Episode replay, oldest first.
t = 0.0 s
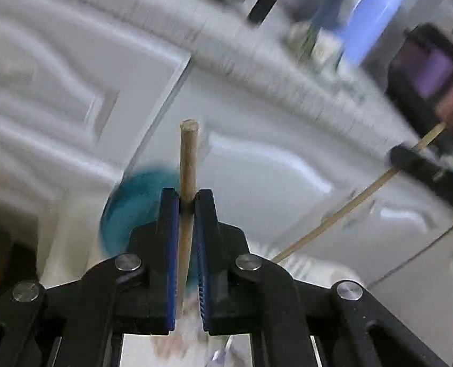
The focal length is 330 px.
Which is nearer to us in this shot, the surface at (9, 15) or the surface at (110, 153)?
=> surface at (9, 15)
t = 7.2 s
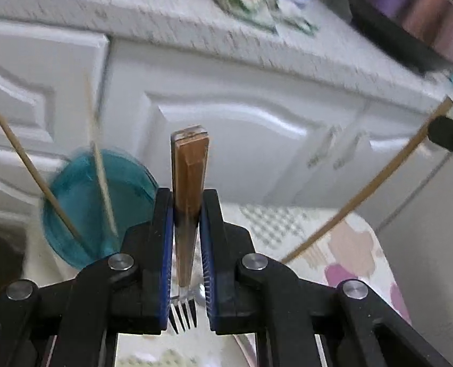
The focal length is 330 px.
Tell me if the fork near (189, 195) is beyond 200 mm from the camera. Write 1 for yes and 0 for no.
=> 0
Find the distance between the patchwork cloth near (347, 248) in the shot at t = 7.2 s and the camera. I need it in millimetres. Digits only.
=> 562
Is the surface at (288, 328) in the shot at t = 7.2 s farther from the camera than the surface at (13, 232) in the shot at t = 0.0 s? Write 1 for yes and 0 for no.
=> 0
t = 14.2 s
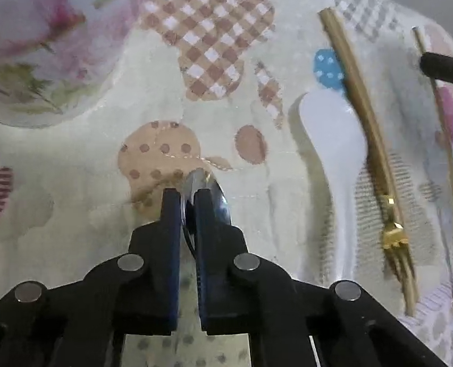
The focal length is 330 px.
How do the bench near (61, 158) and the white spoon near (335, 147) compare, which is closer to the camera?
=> bench
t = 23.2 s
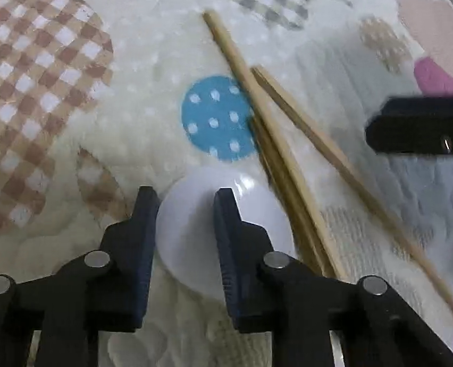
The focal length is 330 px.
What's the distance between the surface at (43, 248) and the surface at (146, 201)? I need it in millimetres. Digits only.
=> 47
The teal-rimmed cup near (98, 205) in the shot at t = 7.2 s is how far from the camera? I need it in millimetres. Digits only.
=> 335
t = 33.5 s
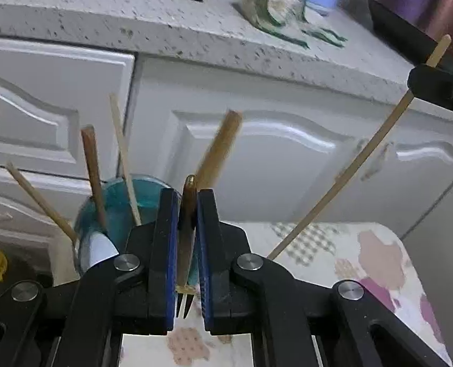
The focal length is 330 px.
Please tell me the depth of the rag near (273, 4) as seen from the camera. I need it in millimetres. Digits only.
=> 411
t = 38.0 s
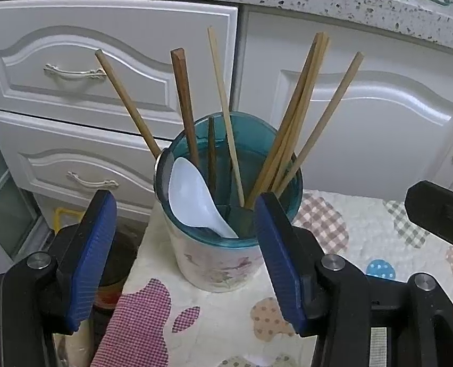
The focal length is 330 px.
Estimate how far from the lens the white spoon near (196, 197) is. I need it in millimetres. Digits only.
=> 265
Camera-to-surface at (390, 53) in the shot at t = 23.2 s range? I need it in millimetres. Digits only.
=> 194
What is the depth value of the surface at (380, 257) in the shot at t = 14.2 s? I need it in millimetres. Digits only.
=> 191
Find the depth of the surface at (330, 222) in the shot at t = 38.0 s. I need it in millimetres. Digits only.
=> 405
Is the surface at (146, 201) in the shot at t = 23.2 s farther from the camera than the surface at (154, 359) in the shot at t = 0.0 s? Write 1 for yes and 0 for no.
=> 0
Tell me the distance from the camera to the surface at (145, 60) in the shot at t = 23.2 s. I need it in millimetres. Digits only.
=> 143
